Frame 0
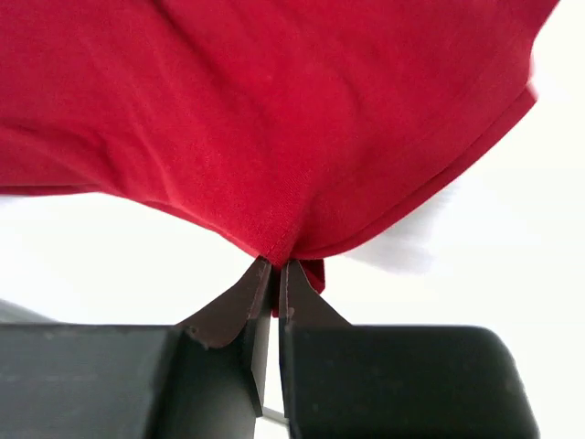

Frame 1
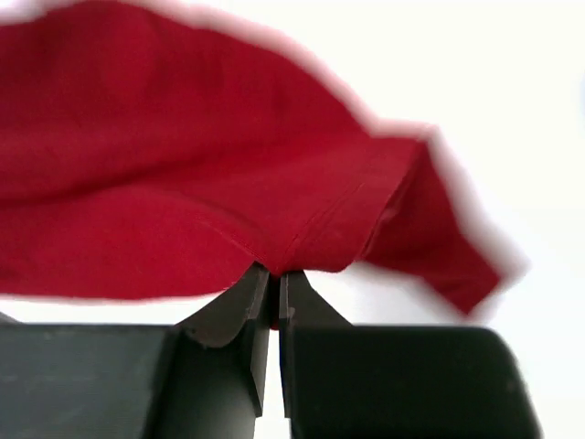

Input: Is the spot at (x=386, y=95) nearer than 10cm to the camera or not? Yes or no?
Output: no
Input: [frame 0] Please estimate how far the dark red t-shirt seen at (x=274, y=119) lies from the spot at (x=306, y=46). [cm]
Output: about 4.8cm
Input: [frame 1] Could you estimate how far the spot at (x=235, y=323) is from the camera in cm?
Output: about 7.9cm
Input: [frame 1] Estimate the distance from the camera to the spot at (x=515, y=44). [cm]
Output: about 25.8cm
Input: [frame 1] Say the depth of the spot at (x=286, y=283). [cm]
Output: about 10.9cm
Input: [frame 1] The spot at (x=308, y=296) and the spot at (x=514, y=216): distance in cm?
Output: about 25.4cm
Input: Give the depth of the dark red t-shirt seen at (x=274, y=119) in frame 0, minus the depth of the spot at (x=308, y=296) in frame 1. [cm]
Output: 13.4cm
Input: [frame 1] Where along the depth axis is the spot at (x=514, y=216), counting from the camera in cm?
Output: about 28.3cm
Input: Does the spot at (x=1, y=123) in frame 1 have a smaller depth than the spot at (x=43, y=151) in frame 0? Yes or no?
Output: yes
